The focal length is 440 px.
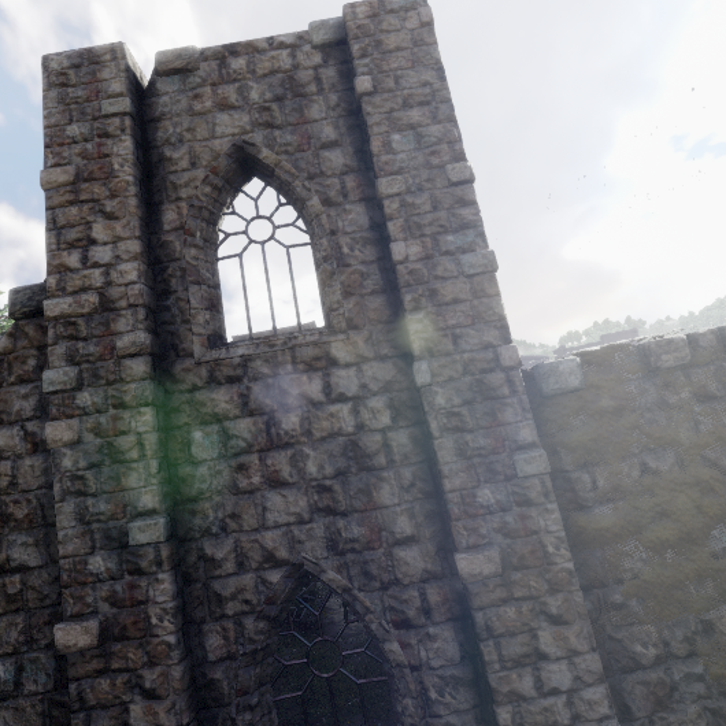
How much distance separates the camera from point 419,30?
257 inches

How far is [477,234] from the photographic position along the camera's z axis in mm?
5933

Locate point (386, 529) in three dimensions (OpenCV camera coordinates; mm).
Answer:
(299, 2090, 5550)

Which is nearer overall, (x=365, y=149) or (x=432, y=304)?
(x=432, y=304)

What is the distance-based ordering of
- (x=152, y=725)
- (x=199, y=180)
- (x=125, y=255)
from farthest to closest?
(x=199, y=180)
(x=125, y=255)
(x=152, y=725)

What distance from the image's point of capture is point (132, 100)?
21.5ft

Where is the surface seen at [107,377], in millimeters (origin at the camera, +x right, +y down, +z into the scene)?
(-3277, 179, 5598)

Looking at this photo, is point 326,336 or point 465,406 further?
point 326,336

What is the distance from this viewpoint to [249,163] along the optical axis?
6.77m

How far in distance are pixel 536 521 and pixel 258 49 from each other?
800cm

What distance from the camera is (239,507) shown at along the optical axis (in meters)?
5.60

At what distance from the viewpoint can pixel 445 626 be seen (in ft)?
17.6

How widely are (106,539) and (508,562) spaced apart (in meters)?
4.79

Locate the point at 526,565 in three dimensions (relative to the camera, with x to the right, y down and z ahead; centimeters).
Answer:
(192, 236, 519)

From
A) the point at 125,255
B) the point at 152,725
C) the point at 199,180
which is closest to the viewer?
the point at 152,725

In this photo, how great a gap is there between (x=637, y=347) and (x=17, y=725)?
9090 millimetres

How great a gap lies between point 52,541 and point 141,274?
362 cm

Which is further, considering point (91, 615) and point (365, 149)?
point (365, 149)

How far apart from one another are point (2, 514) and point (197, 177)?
17.3 feet

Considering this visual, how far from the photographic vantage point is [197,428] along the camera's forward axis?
579 cm

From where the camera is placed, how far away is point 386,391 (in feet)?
19.3

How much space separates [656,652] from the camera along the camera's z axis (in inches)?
209

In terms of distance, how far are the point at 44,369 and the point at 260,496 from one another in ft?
11.4
